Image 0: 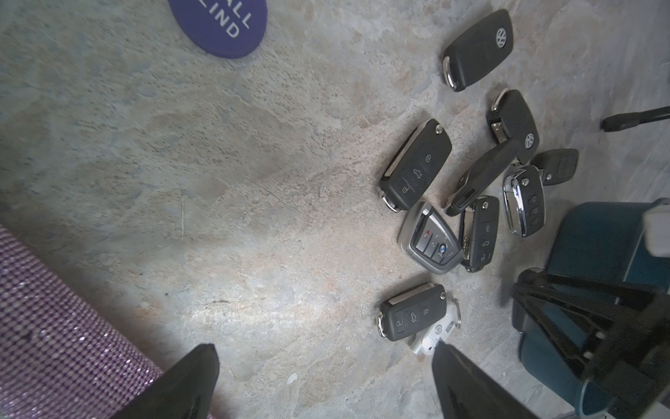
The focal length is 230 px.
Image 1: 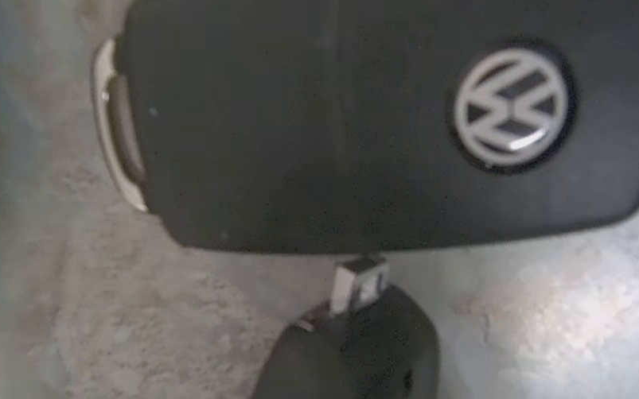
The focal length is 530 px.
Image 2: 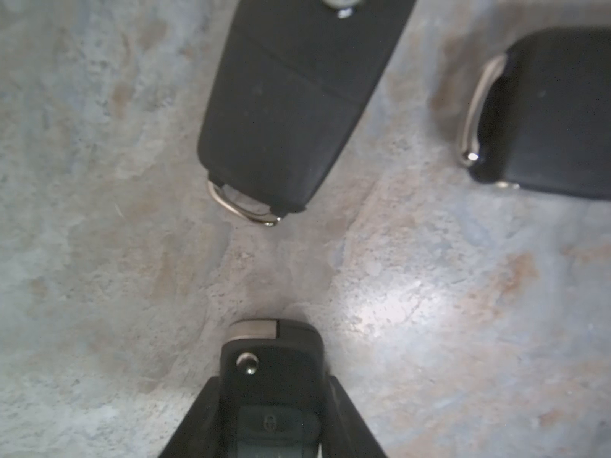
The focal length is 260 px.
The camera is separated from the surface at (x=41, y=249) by 7.1cm.
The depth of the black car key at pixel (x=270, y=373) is 7.3cm.
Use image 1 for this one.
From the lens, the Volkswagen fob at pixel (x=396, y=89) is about 5.7cm away.
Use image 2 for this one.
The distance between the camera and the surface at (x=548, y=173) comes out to 6.7cm.
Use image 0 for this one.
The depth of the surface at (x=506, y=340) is 29.2cm.
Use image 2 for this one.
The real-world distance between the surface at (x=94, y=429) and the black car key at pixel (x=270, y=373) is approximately 8.3cm.
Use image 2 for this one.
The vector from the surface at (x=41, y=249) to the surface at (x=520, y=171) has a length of 13.4cm.
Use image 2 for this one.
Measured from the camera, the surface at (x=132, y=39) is 6.1cm away.
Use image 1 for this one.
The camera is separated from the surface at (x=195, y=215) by 6.6cm.
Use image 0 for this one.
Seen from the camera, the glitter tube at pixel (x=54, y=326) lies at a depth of 9.3cm.
